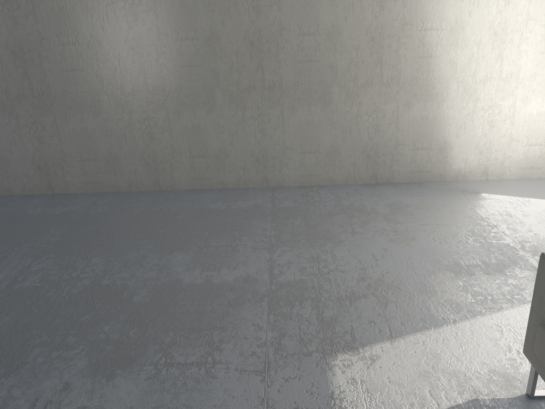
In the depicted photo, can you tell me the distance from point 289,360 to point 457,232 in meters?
1.77

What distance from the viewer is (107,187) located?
438cm

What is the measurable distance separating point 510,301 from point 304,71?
7.99 feet

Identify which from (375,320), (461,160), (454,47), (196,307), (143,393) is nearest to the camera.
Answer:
(143,393)

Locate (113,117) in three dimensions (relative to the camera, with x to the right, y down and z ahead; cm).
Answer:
(-139, -76, 414)

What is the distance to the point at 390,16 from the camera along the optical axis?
12.6 ft

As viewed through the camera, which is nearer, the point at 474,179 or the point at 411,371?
the point at 411,371

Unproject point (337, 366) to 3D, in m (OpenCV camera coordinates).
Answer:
(0.28, 0.70, 2.04)

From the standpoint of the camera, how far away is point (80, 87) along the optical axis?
160 inches

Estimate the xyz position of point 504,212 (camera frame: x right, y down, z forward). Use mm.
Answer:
(1760, 58, 3576)

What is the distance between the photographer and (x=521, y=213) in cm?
353

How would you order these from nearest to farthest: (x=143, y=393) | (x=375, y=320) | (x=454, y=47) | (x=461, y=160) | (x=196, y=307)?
(x=143, y=393) < (x=375, y=320) < (x=196, y=307) < (x=454, y=47) < (x=461, y=160)

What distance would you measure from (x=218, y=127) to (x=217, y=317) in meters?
2.16

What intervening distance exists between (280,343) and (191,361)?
1.36 feet

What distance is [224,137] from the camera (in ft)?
13.8

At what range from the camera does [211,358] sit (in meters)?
2.12

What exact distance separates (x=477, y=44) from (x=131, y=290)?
10.9ft

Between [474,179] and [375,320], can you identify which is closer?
[375,320]

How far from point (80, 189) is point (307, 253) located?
8.04 ft

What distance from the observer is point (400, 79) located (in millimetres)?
3999

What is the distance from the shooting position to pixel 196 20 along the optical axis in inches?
152

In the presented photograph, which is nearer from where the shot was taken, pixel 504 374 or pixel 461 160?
pixel 504 374

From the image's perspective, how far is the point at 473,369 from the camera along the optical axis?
1.99 meters
